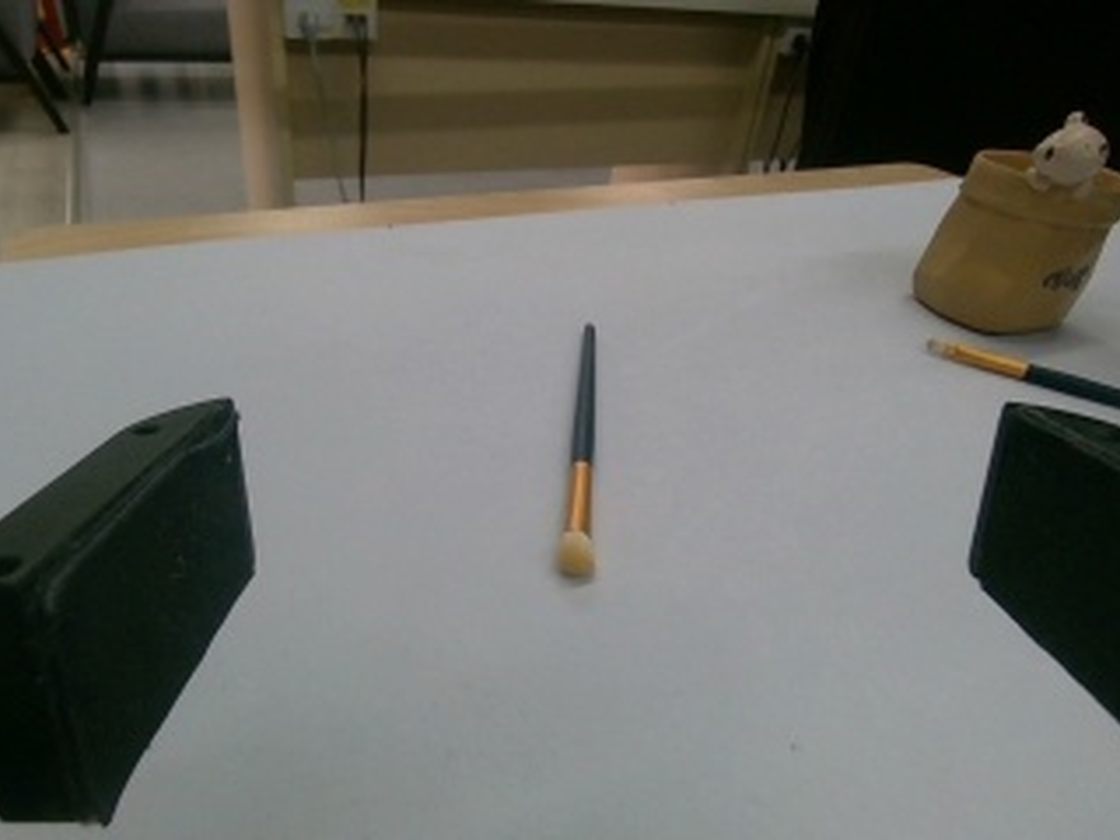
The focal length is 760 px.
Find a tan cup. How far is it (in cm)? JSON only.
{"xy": [1002, 271], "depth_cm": 37.3}
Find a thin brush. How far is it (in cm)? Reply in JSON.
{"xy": [575, 547], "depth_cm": 22.2}
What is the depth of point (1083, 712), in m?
0.200
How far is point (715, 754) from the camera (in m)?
0.180
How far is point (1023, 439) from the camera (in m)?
0.086
